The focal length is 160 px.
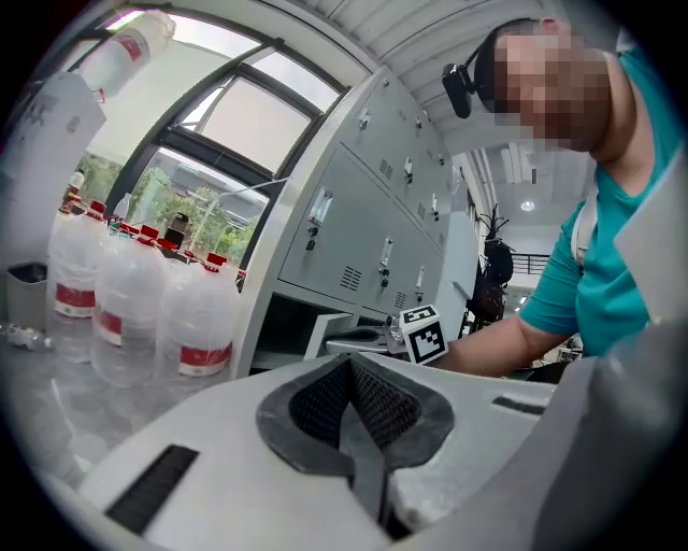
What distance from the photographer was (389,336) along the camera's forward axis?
25.3 centimetres

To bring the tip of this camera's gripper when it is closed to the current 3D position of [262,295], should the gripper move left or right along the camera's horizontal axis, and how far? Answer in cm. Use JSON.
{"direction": "left", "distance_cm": 19.3}

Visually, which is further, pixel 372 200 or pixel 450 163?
pixel 450 163

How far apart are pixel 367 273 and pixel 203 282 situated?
0.497 m

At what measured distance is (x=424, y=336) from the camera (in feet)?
0.693

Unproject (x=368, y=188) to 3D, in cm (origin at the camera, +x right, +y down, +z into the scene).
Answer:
(7.9, -27.7, 50.8)

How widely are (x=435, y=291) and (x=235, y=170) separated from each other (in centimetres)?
140.5

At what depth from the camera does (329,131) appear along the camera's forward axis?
1.513ft

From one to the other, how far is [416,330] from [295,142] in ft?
4.619

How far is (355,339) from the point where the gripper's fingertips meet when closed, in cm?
16.8

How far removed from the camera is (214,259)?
17.13 inches

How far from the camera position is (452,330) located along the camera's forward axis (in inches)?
38.10

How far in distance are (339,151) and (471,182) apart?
520.3 centimetres

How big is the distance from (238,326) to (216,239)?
0.698 metres

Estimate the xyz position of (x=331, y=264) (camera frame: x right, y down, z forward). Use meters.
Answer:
(-0.036, -0.020, 0.449)

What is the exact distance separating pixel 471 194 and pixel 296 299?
5.739 metres

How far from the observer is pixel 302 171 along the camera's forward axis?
45.9cm

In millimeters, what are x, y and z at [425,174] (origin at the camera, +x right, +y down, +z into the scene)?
(435, -521, 750)

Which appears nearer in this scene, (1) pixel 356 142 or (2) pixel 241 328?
(2) pixel 241 328

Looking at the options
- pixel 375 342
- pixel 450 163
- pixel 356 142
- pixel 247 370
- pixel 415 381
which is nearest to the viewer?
pixel 415 381

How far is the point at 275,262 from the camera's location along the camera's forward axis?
356 mm

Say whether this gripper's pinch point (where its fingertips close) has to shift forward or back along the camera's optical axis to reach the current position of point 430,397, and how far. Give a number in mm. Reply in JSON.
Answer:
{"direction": "back", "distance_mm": 61}

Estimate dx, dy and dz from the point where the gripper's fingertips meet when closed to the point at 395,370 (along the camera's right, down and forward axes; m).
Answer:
(0.020, 0.002, -0.031)

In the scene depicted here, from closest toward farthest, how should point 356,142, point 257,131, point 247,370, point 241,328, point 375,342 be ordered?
point 375,342 < point 247,370 < point 241,328 < point 356,142 < point 257,131

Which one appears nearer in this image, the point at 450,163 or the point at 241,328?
the point at 241,328

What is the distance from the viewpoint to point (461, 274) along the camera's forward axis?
90.2 centimetres

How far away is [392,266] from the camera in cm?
61.2
